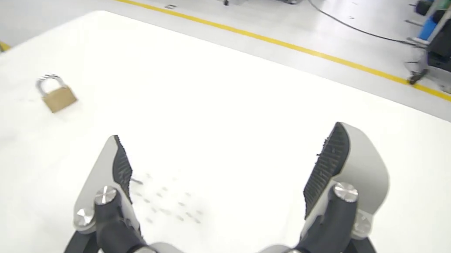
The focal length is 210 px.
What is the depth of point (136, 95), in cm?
37.3
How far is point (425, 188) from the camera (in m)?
0.262
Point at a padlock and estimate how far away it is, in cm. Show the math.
Pixel: (55, 98)
Edges: (42, 100), (65, 84)
Apparent size = sqrt((65 - 42)**2 + (100 - 84)**2) = 28 px
True size ~ 4.4 cm
Distance = focal length * true size / apparent size = 210 * 4.4 / 28 = 33.0 cm
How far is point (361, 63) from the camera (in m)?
1.865
